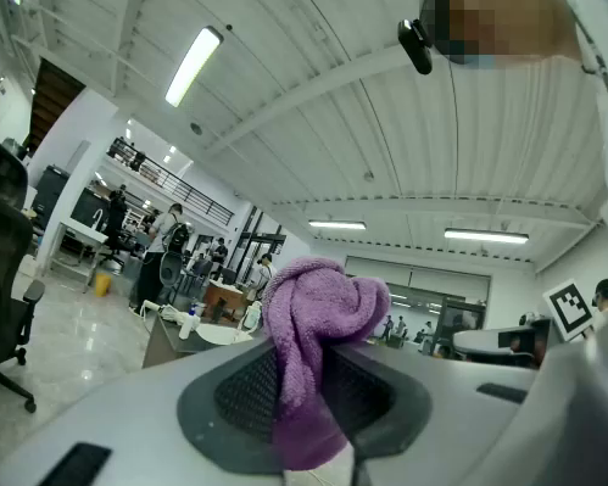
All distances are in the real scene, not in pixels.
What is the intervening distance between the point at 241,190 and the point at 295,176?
1.283 metres

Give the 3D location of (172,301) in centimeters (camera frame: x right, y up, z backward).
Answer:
(-222.9, -99.2, -261.2)

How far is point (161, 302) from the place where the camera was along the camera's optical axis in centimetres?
255.1

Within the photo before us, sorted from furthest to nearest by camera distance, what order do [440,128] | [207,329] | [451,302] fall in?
1. [451,302]
2. [440,128]
3. [207,329]

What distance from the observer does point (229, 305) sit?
3292mm

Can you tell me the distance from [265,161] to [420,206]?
2.427m

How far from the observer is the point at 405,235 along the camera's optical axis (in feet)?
11.566

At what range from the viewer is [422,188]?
7.069 ft

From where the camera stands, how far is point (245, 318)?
1.348 metres

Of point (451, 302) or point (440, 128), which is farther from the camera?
point (451, 302)

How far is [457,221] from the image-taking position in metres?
2.423

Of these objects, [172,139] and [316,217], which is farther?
[316,217]

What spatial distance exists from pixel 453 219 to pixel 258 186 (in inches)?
139.71

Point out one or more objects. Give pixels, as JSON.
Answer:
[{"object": "cloth", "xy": [316, 338]}]

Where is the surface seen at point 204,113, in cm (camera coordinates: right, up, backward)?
(-133.8, 178.0, -201.4)

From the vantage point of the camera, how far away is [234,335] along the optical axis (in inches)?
43.13

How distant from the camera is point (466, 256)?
317.8cm

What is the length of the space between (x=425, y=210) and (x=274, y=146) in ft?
7.415
